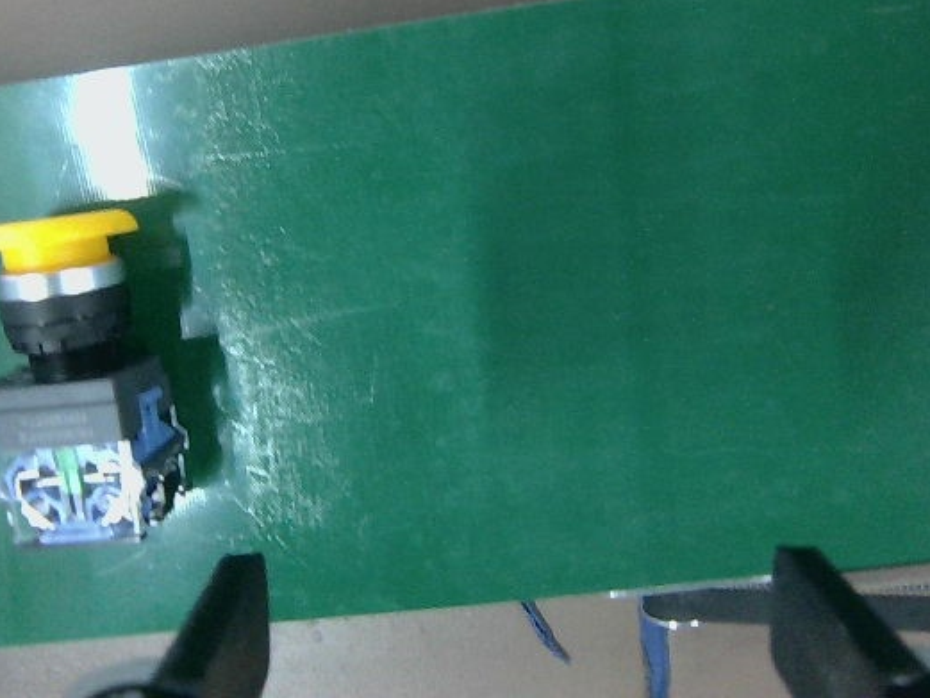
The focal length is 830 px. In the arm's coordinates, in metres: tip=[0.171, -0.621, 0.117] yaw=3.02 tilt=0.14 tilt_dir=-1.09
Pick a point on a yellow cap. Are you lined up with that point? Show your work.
Yellow cap: at (50, 243)
Where the gripper would land: (517, 492)
Gap right in the picture ≈ -0.111 m
Gap up in the picture ≈ 0.066 m
Picture right, in the arm's axes = (cos(yaw), sin(yaw)) = (cos(3.02), sin(3.02)) = (-0.993, 0.121)
Picture up, in the arm's axes = (-sin(yaw), cos(yaw)) = (-0.121, -0.993)
Move = gap right * picture right + gap up * picture up = -0.111 * (-0.993, 0.121) + 0.066 * (-0.121, -0.993) = (0.102, -0.079) m
Target = tip + move = (0.171, -0.621) + (0.102, -0.079) = (0.273, -0.700) m
Length of the move = sqrt(0.102^2 + (-0.079)^2) = 0.129 m
Lined up (within 0.02 m)? 0.129 >= 0.02, so no
